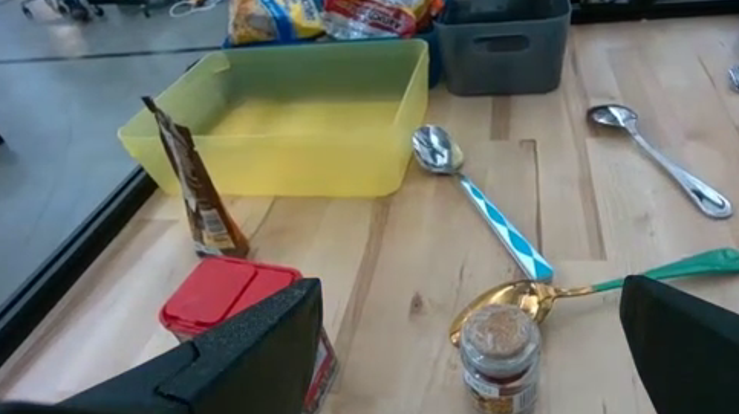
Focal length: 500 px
Horizontal move in the image needed to bring the small brown-filled jar located at (496, 362) to the red-lidded jar located at (219, 292): left.
Vertical direction in the photo, the small brown-filled jar located at (496, 362) to the red-lidded jar located at (219, 292): up.
